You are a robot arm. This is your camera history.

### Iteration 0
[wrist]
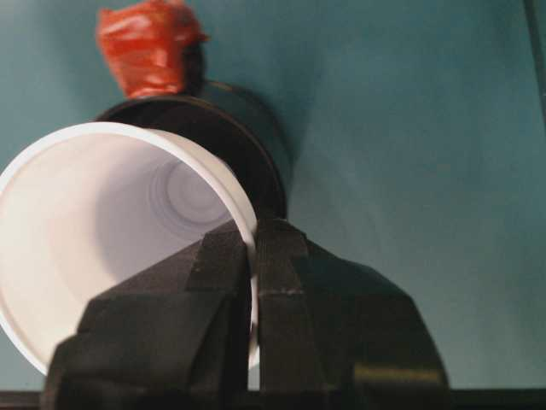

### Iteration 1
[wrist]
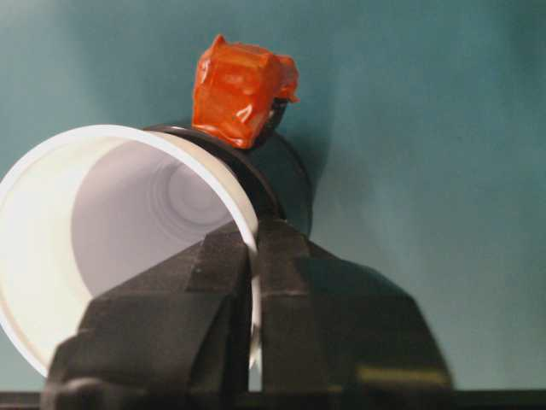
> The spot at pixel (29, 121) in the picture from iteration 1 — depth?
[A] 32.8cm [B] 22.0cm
B
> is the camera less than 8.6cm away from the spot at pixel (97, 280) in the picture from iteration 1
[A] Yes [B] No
B
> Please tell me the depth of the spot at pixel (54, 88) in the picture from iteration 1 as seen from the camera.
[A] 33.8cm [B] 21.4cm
B
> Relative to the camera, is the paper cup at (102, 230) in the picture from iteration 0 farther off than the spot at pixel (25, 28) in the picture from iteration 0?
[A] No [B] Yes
A
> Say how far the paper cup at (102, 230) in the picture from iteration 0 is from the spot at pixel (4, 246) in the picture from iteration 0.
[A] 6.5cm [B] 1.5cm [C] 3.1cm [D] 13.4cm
C
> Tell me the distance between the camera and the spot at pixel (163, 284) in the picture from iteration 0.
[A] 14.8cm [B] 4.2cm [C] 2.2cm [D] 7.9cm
D
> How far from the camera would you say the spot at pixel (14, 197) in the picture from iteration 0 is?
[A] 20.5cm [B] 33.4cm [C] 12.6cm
C
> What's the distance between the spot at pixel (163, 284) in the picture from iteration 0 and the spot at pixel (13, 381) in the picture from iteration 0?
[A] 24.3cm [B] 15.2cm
A
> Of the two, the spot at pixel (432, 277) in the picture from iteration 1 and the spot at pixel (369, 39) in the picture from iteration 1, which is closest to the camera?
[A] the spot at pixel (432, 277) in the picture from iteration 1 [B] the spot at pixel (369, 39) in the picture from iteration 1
B
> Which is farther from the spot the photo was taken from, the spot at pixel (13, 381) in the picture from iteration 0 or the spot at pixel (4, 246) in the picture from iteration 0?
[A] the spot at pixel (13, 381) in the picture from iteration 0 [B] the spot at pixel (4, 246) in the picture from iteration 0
A
